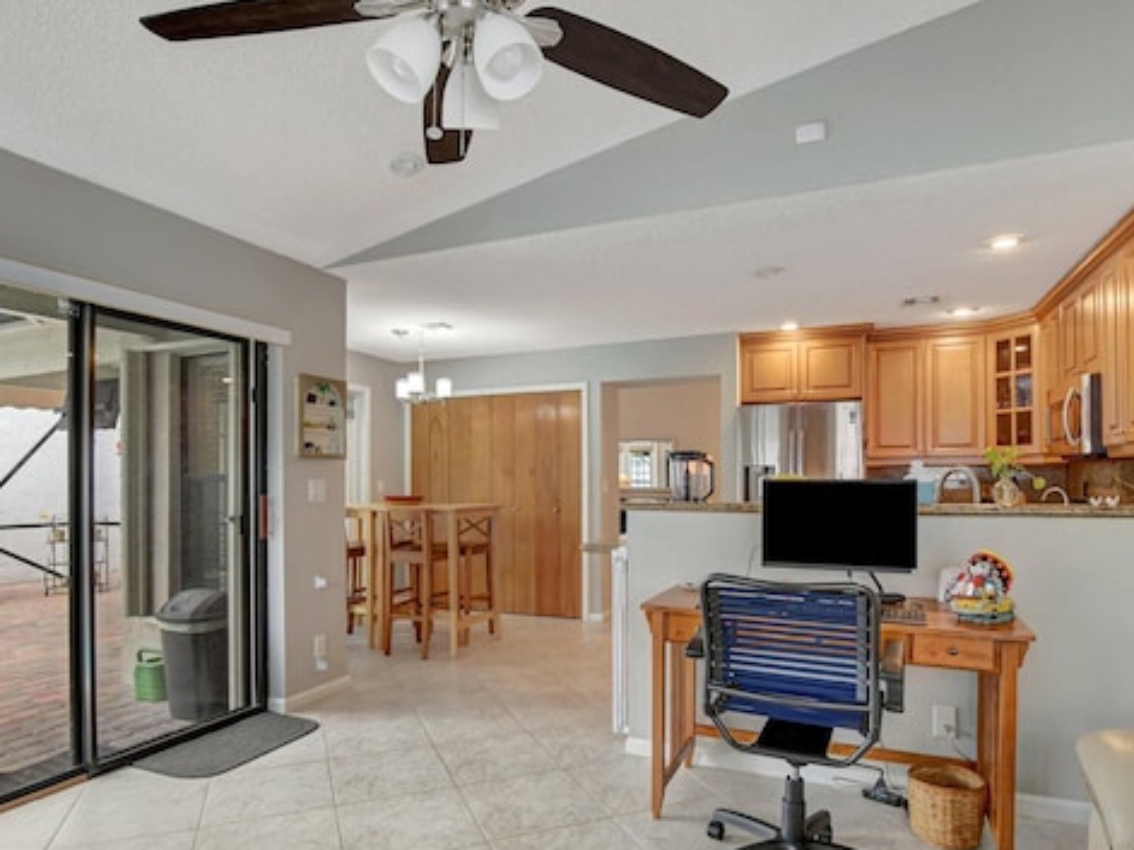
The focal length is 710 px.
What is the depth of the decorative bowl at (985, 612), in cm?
230.7
